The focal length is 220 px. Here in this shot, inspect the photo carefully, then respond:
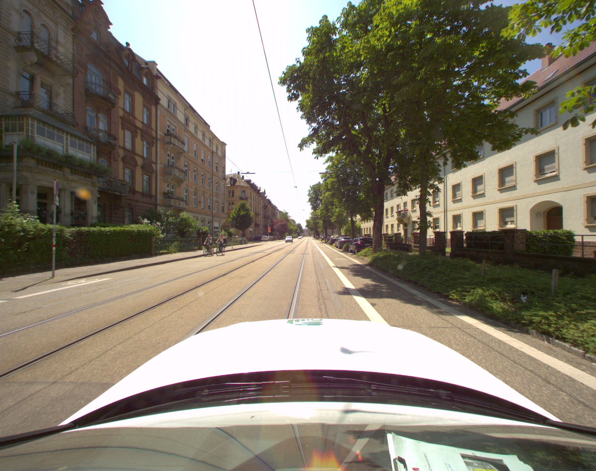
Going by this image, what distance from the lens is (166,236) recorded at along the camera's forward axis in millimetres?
20136

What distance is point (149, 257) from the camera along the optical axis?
50.3 feet

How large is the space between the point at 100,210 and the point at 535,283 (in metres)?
26.3

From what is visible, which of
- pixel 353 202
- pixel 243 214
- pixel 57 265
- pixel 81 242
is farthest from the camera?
pixel 243 214

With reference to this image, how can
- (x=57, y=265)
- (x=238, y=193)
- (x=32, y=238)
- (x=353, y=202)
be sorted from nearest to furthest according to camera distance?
(x=32, y=238), (x=57, y=265), (x=353, y=202), (x=238, y=193)

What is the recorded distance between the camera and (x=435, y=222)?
26.0 metres

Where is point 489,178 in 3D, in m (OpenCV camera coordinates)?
(15.10, -4.39, 17.95)

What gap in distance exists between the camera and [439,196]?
24937 millimetres

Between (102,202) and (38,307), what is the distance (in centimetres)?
1875

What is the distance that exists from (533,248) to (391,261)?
6585mm

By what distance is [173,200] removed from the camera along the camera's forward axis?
27.2 m

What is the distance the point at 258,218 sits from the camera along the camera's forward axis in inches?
3010

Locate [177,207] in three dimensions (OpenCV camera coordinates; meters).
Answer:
(-15.58, -3.30, 27.91)

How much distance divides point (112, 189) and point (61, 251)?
1081 cm

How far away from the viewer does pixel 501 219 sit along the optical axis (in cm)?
1700

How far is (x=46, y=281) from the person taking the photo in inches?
301

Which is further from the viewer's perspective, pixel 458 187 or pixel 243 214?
pixel 243 214

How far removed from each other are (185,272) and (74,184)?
1265 centimetres

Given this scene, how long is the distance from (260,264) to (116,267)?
22.0ft

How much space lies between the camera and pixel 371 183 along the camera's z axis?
13.9 meters

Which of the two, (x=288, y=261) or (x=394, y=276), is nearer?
(x=394, y=276)

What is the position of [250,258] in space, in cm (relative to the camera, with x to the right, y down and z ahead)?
(-345, 162, 1492)

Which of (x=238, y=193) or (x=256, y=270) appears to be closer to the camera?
(x=256, y=270)
